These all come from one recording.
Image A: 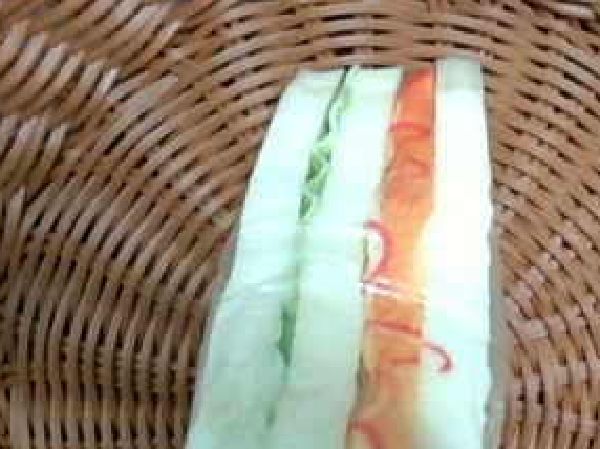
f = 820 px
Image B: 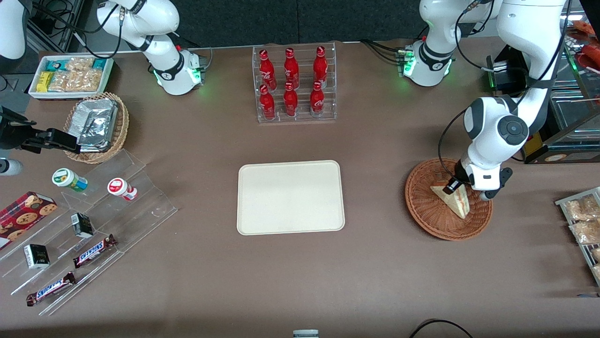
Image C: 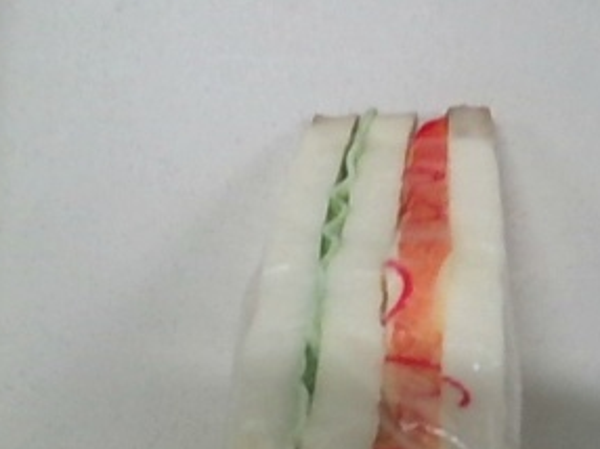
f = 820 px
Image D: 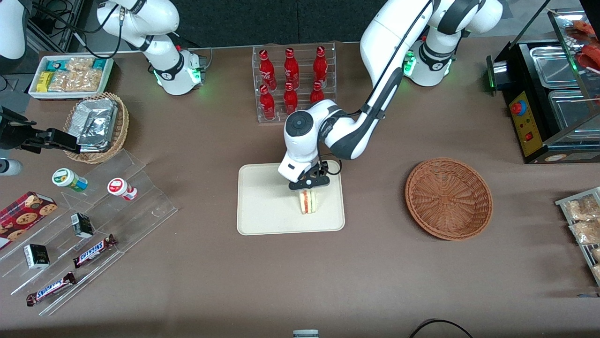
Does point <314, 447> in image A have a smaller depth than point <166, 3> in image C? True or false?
true
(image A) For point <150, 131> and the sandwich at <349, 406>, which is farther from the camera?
point <150, 131>
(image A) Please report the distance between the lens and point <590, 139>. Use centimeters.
around 21.2 cm
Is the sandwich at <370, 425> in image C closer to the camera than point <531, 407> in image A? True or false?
true
